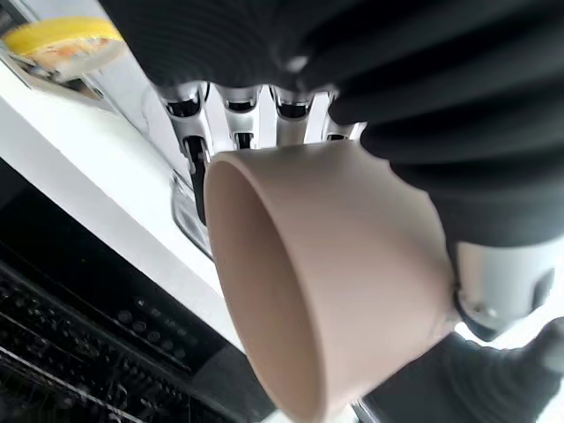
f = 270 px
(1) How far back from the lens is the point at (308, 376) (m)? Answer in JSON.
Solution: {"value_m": 0.118}
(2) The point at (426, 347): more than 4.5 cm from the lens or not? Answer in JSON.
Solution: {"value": true}
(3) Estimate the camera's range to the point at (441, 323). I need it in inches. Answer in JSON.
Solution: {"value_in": 3.5}
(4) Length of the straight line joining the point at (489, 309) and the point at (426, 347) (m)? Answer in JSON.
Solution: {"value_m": 0.025}
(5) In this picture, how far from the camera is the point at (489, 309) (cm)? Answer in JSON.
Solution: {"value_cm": 7.7}
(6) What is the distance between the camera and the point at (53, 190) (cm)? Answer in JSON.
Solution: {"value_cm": 28.0}
